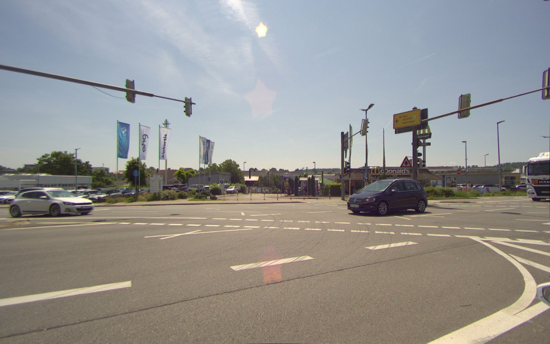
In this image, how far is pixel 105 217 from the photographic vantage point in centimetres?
1133

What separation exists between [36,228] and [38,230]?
397 mm

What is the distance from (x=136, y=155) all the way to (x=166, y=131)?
421cm

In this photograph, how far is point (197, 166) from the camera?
127ft

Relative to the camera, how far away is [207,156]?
138ft

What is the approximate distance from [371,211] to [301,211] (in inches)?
126

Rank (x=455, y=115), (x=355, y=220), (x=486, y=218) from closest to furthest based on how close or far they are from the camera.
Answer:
(x=355, y=220) → (x=486, y=218) → (x=455, y=115)

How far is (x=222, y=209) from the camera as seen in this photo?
14613 millimetres

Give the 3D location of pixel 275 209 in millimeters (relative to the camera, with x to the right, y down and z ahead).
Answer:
(-65, 1726, 14498)

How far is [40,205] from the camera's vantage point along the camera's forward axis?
14.1 metres

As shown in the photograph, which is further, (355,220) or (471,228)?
(355,220)

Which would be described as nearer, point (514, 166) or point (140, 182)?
point (140, 182)

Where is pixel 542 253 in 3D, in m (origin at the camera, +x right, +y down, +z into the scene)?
(5.28, 1.51, 5.61)

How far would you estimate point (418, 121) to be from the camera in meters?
18.2

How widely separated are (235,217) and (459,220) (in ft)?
26.1

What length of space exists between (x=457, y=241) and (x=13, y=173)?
95.2m

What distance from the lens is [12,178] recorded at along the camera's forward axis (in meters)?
62.5

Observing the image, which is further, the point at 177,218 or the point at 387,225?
the point at 177,218

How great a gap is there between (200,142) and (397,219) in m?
33.3

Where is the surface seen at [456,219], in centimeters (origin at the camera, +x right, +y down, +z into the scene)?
(647, 156, 1018)

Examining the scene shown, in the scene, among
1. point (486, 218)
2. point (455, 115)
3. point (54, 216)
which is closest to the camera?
point (486, 218)

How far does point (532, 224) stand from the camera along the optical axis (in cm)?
888

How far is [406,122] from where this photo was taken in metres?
19.1
